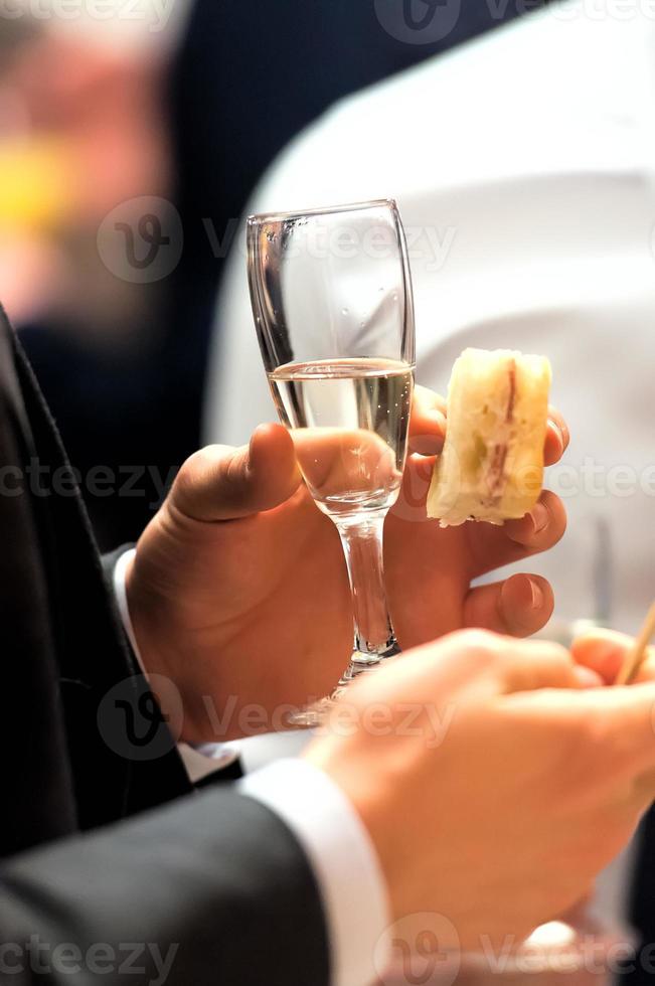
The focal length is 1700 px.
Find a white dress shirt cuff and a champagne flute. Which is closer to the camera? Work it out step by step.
White dress shirt cuff: at (188, 754), depth ≈ 70.2 cm
Champagne flute: at (340, 380), depth ≈ 54.7 cm
Comparison: 54.7 < 70.2
Answer: champagne flute
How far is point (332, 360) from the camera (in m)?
0.553
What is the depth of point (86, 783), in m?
0.665
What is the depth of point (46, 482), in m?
0.648
